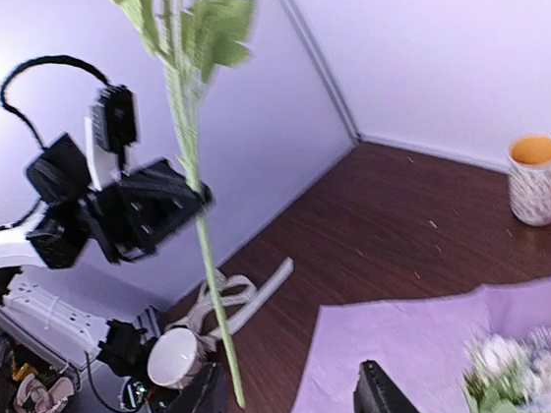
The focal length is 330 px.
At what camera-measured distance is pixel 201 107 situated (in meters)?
0.711

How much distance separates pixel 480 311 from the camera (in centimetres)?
38.0

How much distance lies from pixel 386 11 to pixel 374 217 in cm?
40.8

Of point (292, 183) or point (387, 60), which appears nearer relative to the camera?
point (387, 60)

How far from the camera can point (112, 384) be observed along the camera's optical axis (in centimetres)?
62.0

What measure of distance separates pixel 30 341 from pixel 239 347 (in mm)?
544

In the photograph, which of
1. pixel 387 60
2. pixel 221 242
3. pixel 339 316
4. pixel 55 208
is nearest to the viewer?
pixel 55 208

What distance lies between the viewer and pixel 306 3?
698 mm

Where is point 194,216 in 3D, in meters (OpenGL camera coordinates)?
(-0.061, -0.008, -0.247)

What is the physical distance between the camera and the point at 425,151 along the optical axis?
2.279ft

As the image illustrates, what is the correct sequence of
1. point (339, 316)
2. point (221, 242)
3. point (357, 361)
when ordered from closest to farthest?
1. point (357, 361)
2. point (339, 316)
3. point (221, 242)

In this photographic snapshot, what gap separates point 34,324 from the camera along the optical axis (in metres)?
0.625

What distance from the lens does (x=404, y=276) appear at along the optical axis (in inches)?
19.51

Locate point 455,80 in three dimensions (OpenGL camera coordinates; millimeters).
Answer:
(334, 235, -529)

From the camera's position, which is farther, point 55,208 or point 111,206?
point 55,208

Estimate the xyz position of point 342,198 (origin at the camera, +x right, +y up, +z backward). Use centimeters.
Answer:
(14.9, 1.8, -72.9)

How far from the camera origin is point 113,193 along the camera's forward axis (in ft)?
0.869

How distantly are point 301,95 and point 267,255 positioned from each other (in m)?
0.416

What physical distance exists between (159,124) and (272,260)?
377 millimetres

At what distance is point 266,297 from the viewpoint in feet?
2.028

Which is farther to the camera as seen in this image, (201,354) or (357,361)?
(201,354)

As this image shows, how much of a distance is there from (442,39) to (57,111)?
0.752 m

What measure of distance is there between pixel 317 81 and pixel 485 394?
0.797m
